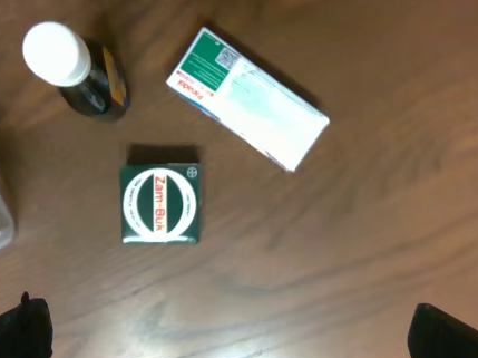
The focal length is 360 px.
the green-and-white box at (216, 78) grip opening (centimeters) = 5.0
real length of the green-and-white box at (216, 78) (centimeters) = 11.8
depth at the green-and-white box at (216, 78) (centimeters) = 27.1
